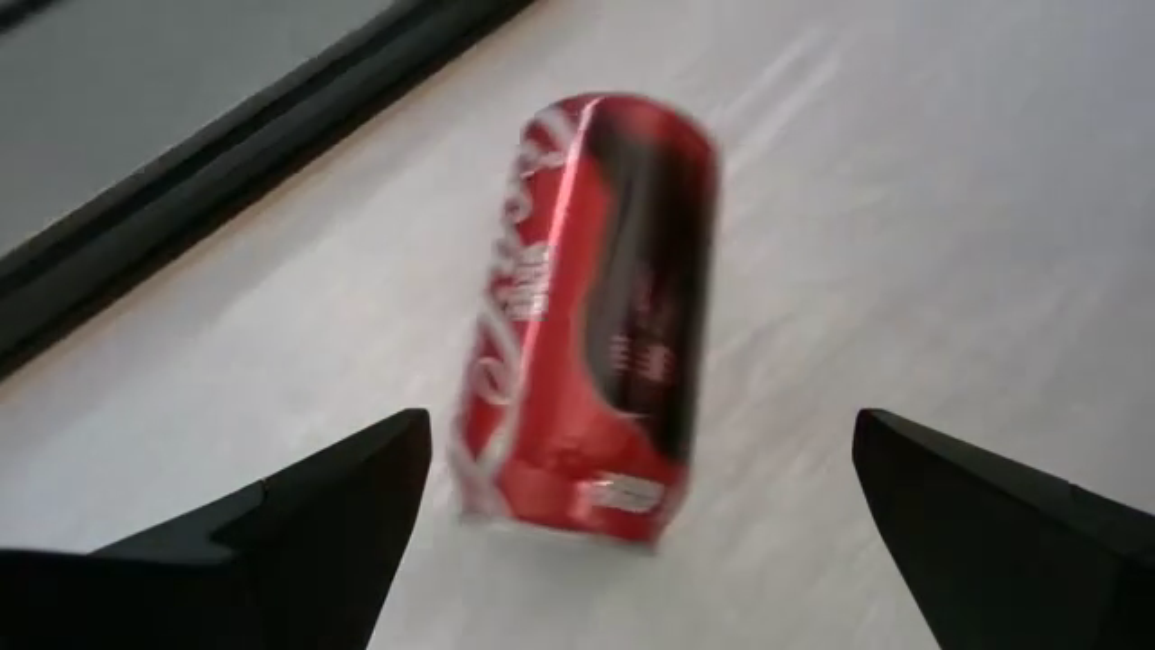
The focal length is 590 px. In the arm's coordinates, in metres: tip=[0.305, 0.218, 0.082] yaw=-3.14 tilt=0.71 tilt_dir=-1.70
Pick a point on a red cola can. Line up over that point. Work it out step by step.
Red cola can: at (571, 448)
Spot straight below the gripper: (616, 451)
Offset right in the picture: about -0.011 m
Offset up in the picture: about 0.000 m
Picture right, in the arm's axes = (cos(yaw), sin(yaw)) = (cos(-3.14), sin(-3.14)) = (-1.000, -0.002)
Picture up, in the arm's axes = (-sin(yaw), cos(yaw)) = (0.002, -1.000)
Move = offset right * picture right + offset up * picture up = -0.011 * (-1.000, -0.002) + 0.000 * (0.002, -1.000) = (0.011, 0.000) m
New position = tip + move = (0.305, 0.218) + (0.011, 0.000) = (0.316, 0.218) m
Length of the move = sqrt(0.011^2 + 0.000^2) = 0.011 m
Lined up to begin with (within 0.02 m)? 0.011 < 0.02, so yes
